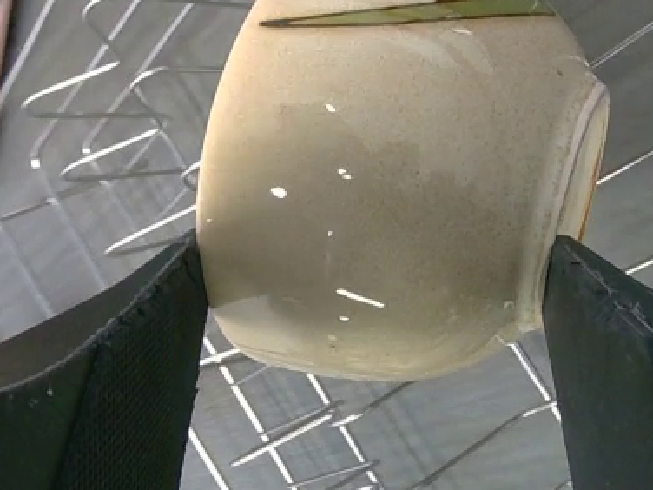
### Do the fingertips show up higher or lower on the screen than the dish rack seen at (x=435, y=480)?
The fingertips are higher in the 2D image.

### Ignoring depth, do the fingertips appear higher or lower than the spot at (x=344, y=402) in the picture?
The fingertips are higher in the picture.

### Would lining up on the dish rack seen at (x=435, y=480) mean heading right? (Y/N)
Y

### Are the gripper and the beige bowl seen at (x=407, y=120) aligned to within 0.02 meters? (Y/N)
N

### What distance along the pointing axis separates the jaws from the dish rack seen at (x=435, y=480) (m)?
The dish rack seen at (x=435, y=480) is 0.010 meters ahead.

